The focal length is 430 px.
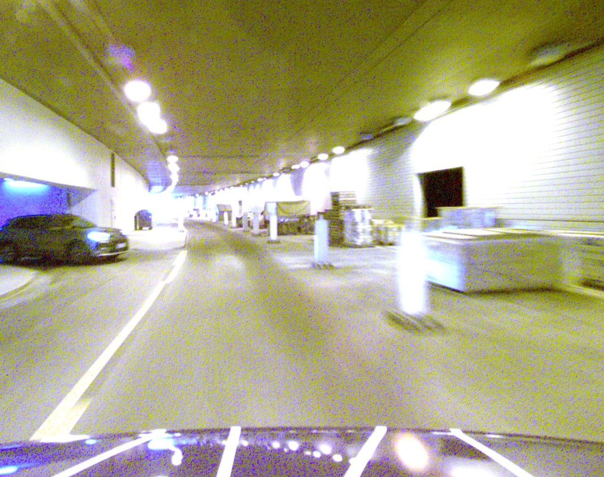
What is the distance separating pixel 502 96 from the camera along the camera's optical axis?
11339 mm

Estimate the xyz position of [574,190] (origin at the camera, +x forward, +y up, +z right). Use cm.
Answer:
(950, 99, 526)

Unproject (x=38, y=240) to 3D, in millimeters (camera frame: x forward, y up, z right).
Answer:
(11847, -70, -7974)

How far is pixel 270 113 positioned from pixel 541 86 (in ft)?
21.7

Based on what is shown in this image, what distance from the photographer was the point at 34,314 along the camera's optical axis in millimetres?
6669

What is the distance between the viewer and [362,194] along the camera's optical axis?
2065 centimetres

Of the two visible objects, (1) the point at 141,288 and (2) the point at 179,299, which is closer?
(2) the point at 179,299

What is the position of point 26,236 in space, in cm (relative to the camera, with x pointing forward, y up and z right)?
(1185, 4, -841)

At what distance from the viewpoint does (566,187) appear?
31.8 feet

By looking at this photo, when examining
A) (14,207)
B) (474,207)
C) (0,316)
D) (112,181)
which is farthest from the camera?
(112,181)

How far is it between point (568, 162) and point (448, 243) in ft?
12.2

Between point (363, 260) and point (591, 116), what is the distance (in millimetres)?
6283

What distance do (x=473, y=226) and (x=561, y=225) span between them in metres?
1.89

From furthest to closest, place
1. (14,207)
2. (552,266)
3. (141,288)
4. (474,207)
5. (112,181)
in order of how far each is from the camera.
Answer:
(112,181), (14,207), (474,207), (141,288), (552,266)

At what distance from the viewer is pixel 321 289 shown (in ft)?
28.8

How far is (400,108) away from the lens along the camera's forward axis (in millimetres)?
12981

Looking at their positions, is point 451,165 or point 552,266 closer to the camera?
point 552,266

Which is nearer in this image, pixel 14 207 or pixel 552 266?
pixel 552 266

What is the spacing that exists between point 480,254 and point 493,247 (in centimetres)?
24

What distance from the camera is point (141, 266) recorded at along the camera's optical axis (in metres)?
12.3

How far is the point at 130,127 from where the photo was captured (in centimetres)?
1334

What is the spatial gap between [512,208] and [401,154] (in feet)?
20.2

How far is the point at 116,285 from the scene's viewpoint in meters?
9.18
